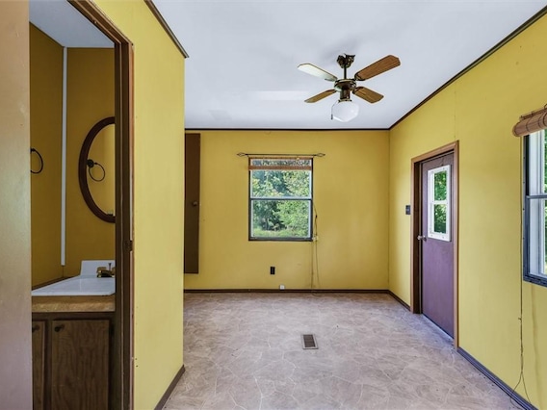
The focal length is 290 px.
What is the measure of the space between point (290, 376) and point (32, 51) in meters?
2.89

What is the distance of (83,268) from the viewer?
209 cm

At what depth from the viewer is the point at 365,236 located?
453 cm

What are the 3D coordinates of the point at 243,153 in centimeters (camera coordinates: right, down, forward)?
(-47, -81, 457)

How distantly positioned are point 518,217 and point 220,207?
145 inches

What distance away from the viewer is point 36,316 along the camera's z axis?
1557 millimetres

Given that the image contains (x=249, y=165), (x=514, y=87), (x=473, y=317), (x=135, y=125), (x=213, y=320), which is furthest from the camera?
(x=249, y=165)

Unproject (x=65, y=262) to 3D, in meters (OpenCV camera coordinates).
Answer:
(-1.49, 0.41, 2.12)

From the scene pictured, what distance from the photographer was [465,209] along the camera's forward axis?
2.60 metres

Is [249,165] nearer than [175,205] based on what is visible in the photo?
No

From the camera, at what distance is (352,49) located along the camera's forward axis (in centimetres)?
226

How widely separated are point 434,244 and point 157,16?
343 cm

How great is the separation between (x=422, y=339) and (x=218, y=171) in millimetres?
3525

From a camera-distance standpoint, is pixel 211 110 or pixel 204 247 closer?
pixel 211 110

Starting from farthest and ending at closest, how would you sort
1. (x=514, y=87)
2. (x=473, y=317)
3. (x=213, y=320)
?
1. (x=213, y=320)
2. (x=473, y=317)
3. (x=514, y=87)

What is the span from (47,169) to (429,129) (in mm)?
3596

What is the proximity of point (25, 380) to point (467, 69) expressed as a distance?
3299 millimetres

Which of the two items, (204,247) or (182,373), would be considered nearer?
(182,373)

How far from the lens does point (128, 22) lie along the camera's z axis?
154 centimetres

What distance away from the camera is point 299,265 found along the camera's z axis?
179 inches

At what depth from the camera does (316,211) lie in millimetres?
4551

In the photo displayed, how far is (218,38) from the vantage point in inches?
85.6

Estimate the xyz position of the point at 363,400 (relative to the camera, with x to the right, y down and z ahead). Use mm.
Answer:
(646, 1401, 2023)
